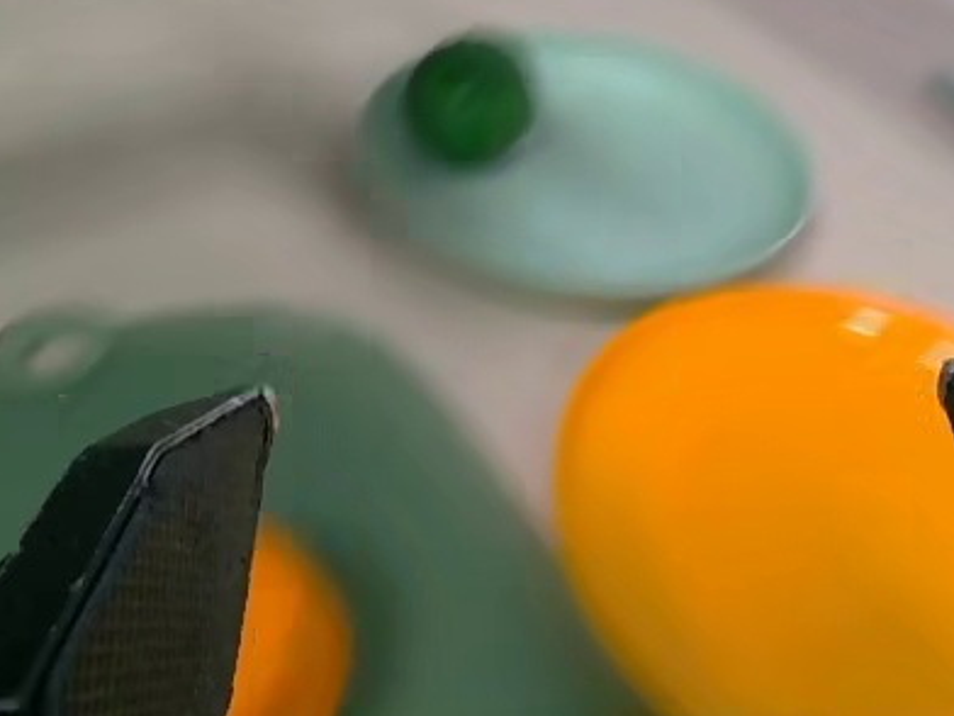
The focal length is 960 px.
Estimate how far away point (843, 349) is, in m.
0.345
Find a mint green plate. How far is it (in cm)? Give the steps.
Pixel: (597, 161)
Edges: (358, 143), (809, 188)
Size in the image = √((809 - 358)² + (188 - 143)²) = 453 px
Physical size ≈ 19.7 cm
Depth = focal length × physical size / size in the image = 960 × 19.7 / 453 = 41.7 cm
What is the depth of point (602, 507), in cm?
29.1
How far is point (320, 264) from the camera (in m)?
0.364
